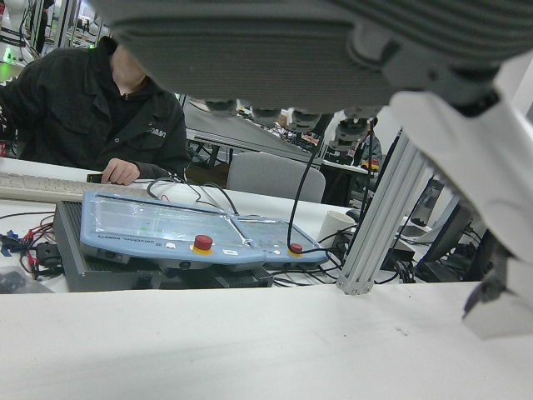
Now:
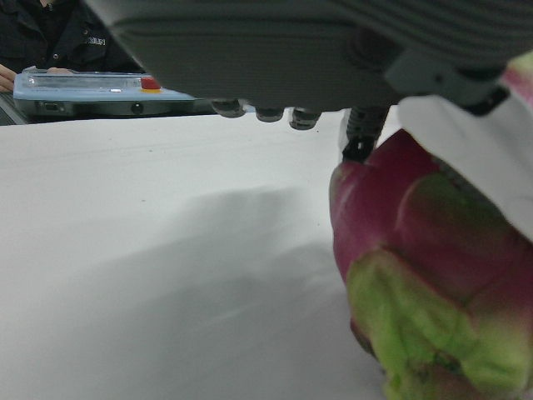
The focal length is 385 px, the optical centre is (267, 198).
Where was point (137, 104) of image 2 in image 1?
[186, 262]
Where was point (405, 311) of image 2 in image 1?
out of view
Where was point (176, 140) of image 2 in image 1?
[217, 340]
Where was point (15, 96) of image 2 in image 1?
[82, 238]
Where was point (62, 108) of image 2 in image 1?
[119, 257]
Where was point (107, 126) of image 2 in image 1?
[157, 303]
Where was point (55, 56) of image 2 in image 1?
[116, 140]
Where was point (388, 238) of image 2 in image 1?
out of view
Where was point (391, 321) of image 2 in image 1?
out of view
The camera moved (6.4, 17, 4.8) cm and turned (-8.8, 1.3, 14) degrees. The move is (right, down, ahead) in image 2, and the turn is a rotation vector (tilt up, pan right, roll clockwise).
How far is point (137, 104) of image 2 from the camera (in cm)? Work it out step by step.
In image 1: (186, 262)
Lens distortion: small
With the camera's turn undone = (186, 262) rotated by (8.8, -1.3, -14) degrees = (189, 221)
Shift in y = 221 - 104 = 117 px
Pixels from centre = 221 - 198 = 23 px
Depth = (focal length × move down - pixels from centre × move ahead) / shift = (385 × 17 - 23 × 4.8) / 117 = (6545 - 110.4) / 117 = 6434.6 / 117 = 55.0 cm
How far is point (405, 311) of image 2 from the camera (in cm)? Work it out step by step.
In image 1: out of view, so can't triangulate
Depth by eye ≈ 9.8 cm
